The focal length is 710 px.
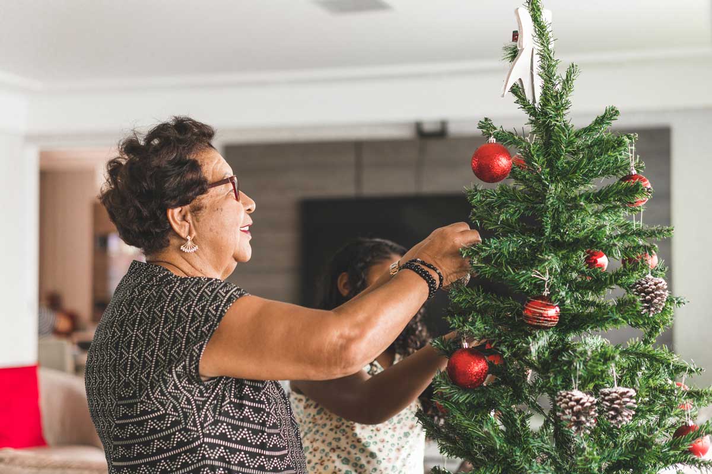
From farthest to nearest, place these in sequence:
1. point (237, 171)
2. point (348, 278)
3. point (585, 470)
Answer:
point (237, 171)
point (348, 278)
point (585, 470)

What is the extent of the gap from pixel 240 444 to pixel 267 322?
21cm

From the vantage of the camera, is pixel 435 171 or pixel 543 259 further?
pixel 435 171

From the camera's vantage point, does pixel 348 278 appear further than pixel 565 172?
Yes

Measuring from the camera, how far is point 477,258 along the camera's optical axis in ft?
3.61

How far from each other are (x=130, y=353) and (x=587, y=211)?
2.42ft

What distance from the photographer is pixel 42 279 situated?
9.68 metres

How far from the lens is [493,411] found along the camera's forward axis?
3.78 ft

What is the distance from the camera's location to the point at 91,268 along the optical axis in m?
9.59

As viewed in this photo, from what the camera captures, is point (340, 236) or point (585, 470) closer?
point (585, 470)

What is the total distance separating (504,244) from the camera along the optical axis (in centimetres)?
108

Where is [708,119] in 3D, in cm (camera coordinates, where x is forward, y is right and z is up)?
(460, 230, 76)

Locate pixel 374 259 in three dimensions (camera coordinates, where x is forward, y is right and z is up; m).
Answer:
(1.85, 0.05, -0.06)

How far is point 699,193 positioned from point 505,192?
4030 mm

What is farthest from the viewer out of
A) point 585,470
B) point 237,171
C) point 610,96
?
point 237,171

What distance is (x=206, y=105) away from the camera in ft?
17.0

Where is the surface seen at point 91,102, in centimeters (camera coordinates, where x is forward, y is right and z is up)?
(538, -202, 102)

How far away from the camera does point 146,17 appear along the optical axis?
3652 millimetres

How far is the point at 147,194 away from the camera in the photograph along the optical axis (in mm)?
1183

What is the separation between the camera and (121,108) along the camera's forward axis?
5309mm

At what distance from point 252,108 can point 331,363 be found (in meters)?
4.32

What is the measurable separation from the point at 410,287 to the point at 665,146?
4.13 meters

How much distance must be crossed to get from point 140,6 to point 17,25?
0.80m
